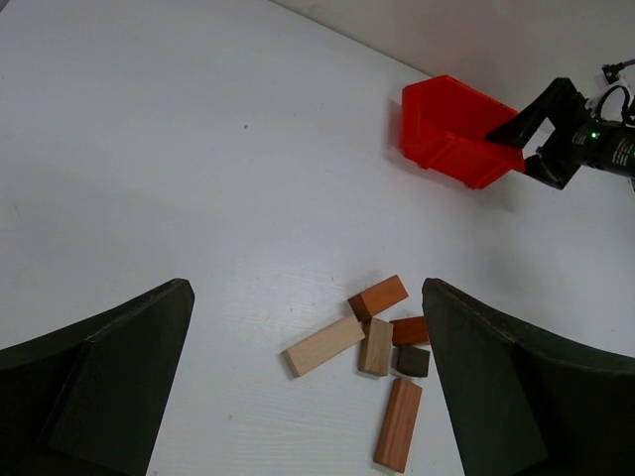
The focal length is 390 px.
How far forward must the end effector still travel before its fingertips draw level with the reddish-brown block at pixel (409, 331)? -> Roughly 0.122 m ahead of the tips.
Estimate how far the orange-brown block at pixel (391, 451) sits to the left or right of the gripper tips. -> Just about 0.079 m right.
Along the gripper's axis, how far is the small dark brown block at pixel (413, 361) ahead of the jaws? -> Something like 0.090 m.
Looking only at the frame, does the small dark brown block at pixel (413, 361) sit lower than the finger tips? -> Yes.
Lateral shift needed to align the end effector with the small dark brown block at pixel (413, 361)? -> 0.111 m right to line up with the small dark brown block at pixel (413, 361).
